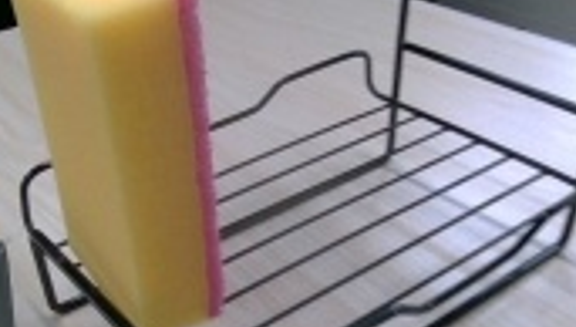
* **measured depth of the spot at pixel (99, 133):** 7.6 in
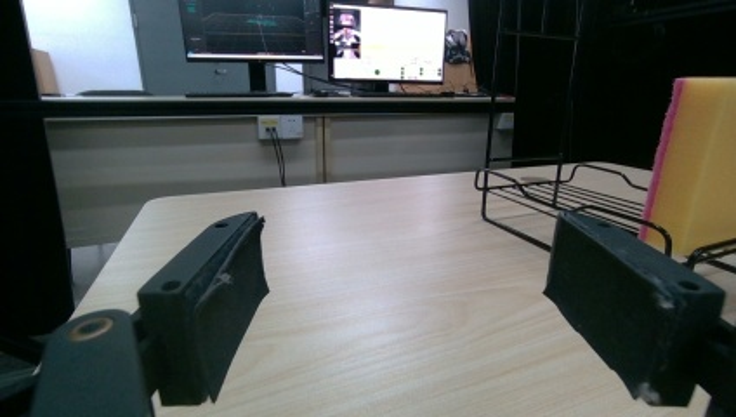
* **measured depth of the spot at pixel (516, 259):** 12.3 in
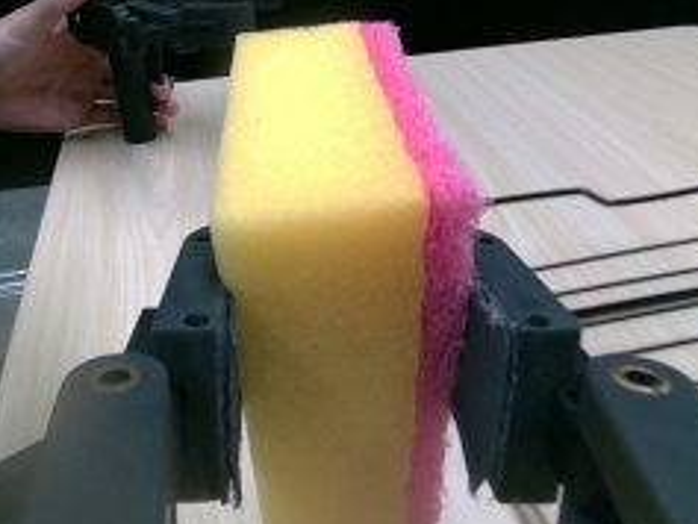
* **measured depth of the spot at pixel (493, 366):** 3.2 in
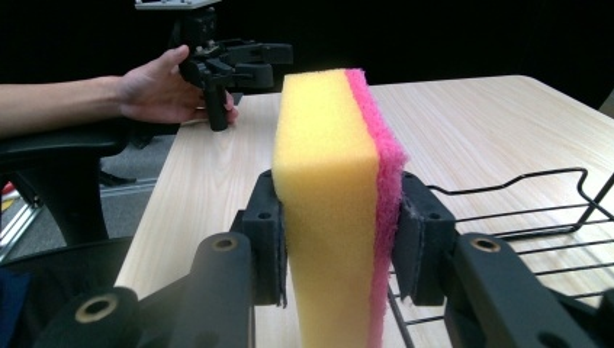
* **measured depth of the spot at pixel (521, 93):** 19.7 in
